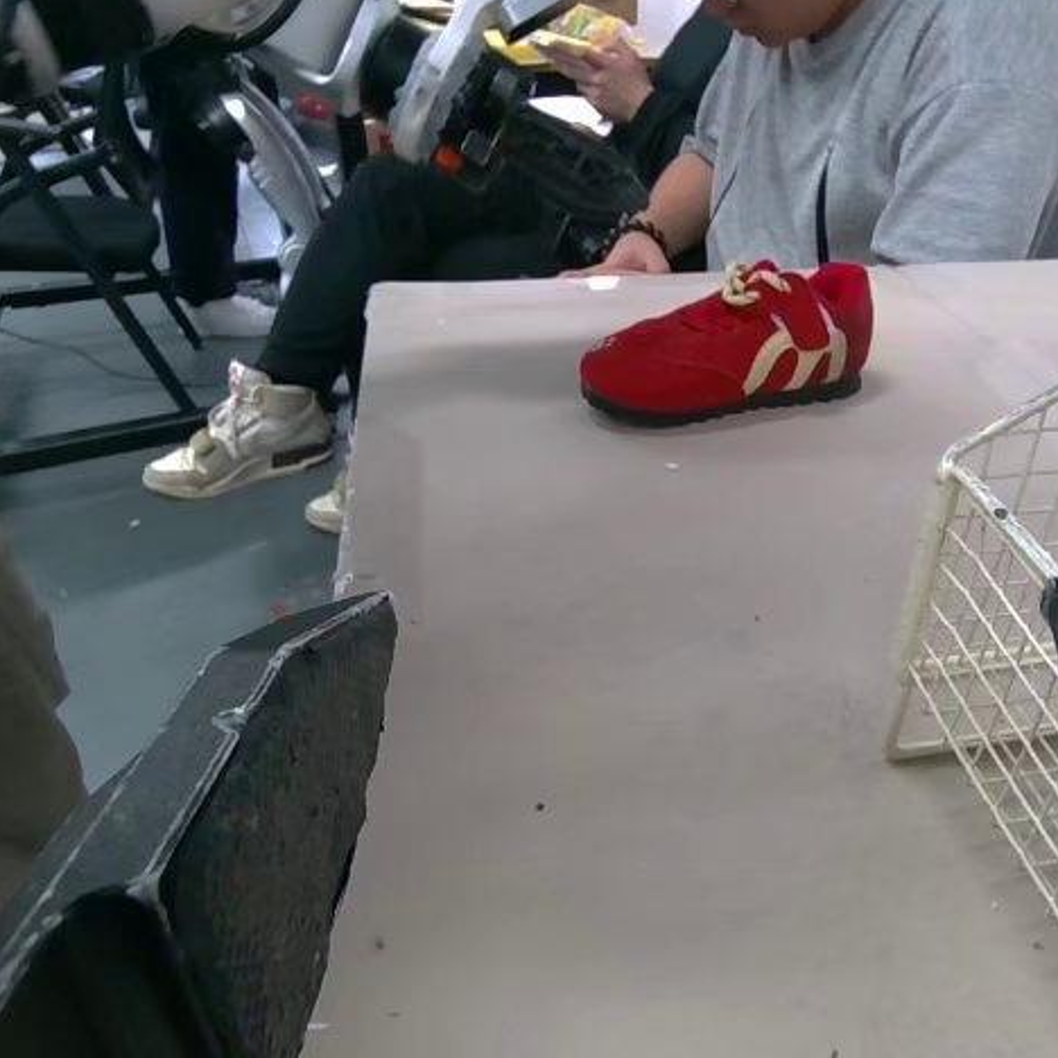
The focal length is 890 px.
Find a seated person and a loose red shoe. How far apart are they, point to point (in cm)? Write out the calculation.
Seated person: pixel (896, 109), depth ≈ 80.0 cm
Loose red shoe: pixel (726, 342), depth ≈ 43.3 cm
Gap in the image plane ≈ 34.2 cm
Depth gap = 80.0 - 43.3 = 36.7 cm
Straight-line distance = sqrt(gap in the image plane^2 + depth gap^2) = sqrt(34.2^2 + 36.7^2) = 50.2 cm
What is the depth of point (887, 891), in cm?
22.8
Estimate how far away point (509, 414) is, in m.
0.441
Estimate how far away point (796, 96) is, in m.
0.893
